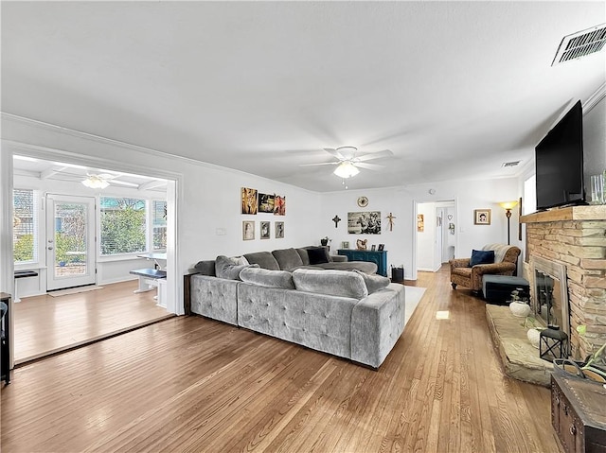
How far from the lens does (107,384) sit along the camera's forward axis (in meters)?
2.38

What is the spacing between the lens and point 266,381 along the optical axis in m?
2.42

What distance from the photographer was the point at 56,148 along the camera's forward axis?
2.95m

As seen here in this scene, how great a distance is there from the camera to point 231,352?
9.80ft

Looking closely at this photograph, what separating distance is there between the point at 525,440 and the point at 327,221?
6790mm

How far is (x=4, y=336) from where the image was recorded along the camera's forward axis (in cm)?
246

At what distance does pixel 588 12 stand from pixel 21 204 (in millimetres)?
8263

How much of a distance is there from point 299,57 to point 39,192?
6.78 metres

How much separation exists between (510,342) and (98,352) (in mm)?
4388

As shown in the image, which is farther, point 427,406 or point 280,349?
point 280,349

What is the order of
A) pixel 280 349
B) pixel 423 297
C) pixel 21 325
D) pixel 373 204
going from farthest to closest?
1. pixel 373 204
2. pixel 423 297
3. pixel 21 325
4. pixel 280 349

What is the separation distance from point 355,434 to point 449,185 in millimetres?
6201

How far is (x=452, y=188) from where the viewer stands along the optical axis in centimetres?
650

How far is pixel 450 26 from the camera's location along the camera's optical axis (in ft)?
4.71

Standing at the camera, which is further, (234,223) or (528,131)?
(234,223)

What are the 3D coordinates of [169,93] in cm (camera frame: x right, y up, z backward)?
(-108, 107, -216)

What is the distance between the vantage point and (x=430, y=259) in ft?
27.2

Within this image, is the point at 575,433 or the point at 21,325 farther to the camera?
the point at 21,325

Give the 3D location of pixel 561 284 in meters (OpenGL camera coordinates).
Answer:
(2.39, -0.54, -2.49)

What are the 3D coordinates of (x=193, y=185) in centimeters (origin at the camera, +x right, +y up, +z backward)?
(-182, 68, -445)

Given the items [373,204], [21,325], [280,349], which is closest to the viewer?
[280,349]

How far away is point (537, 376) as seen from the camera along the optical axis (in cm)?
233

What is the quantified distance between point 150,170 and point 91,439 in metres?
3.10
